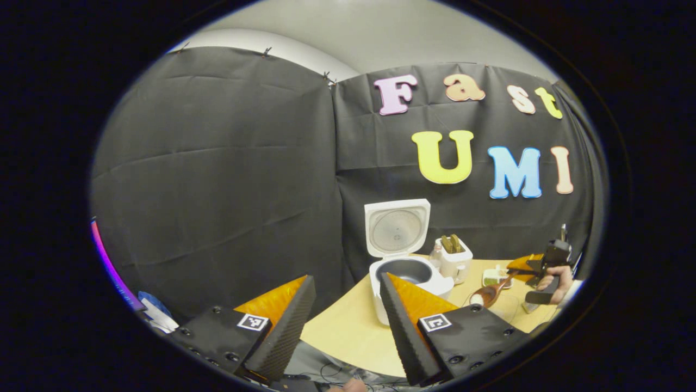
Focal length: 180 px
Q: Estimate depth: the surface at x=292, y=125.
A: 37.1 inches or so.
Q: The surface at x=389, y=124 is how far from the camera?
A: 41.1 inches, roughly.
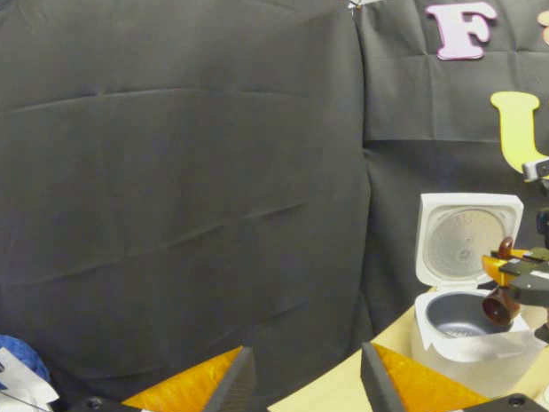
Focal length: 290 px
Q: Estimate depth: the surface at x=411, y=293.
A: 41.9 inches or so.
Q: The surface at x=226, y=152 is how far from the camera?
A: 32.4 inches, roughly.
